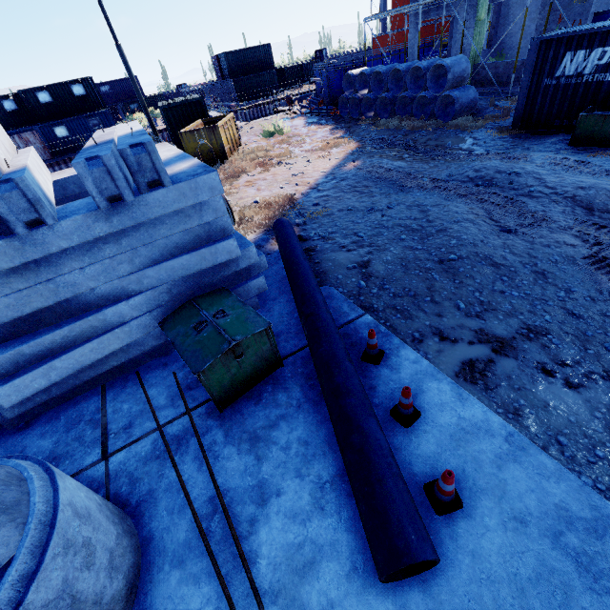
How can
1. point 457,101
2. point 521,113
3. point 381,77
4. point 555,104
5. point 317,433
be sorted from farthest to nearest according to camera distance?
point 381,77 → point 457,101 → point 521,113 → point 555,104 → point 317,433

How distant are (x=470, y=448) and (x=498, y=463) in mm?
260

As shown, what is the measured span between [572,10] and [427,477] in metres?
18.6

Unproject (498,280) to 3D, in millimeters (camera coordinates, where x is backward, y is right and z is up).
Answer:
(-4969, 3160, 396)

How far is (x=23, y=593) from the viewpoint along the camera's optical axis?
1843 millimetres

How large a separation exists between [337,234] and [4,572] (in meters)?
6.99

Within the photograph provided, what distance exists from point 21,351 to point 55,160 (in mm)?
32365

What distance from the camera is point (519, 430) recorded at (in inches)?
125

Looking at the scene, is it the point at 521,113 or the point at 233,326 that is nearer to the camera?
the point at 233,326

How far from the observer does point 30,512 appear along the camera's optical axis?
6.90ft

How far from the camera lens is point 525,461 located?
2.94 metres

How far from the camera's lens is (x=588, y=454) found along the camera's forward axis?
9.55 ft

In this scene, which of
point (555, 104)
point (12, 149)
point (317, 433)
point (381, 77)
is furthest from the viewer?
point (381, 77)

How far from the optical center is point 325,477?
314 cm

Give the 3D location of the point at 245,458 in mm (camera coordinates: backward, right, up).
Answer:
(-3432, -670, -1732)

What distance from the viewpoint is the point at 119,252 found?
12.9 feet

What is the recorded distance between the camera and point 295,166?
40.5ft

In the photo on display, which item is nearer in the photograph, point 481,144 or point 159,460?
point 159,460

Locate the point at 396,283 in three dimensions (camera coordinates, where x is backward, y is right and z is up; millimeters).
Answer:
(-5414, 1633, 381)

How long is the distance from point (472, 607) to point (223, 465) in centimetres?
248

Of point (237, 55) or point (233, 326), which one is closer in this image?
point (233, 326)

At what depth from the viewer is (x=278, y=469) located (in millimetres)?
3281

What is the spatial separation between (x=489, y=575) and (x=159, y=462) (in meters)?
3.37
